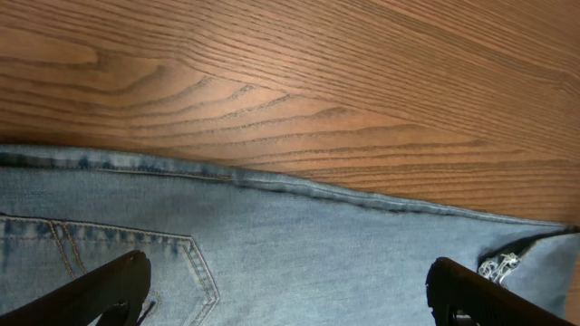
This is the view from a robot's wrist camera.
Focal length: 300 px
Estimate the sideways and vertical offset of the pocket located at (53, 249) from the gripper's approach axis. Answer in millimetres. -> left 160 mm and down 67 mm
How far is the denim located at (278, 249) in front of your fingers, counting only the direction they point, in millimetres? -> about 129 mm
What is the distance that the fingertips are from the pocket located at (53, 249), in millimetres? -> about 191 mm
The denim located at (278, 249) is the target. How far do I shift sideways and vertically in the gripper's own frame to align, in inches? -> left 0.4 in and down 4.3 in
